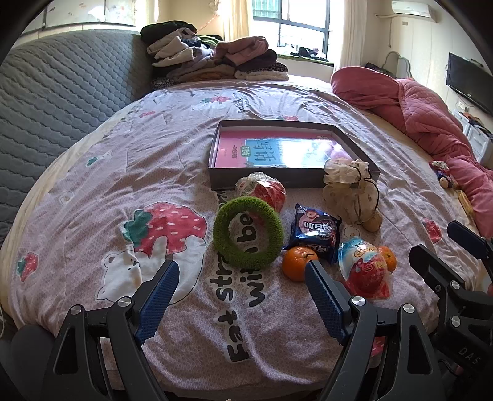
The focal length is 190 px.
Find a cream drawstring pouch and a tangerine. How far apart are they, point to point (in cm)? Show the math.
Cream drawstring pouch: at (351, 188), depth ≈ 22.4 cm
Tangerine: at (297, 262), depth ≈ 17.8 cm
Difference across the image ≈ 12.2 cm
Depth difference = 22.4 - 17.8 = 4.6 cm
Total distance = sqrt(difference across the image^2 + depth difference^2) = sqrt(12.2^2 + 4.6^2) = 13.0 cm
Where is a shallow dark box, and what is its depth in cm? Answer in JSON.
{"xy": [216, 179], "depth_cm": 27.8}
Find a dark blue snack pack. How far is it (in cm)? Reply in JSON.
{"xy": [316, 230], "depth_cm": 20.3}
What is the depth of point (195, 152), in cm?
36.7
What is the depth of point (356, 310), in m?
0.065
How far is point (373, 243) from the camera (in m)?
0.217
